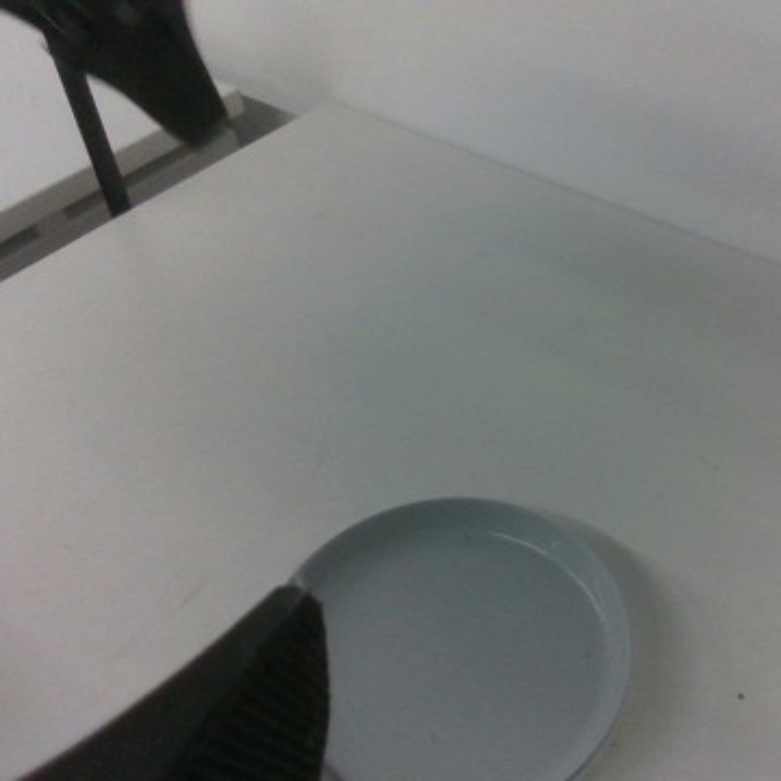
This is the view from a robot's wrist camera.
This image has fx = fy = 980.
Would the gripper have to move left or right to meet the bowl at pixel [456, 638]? left
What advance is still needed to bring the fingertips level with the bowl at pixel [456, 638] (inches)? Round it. 13
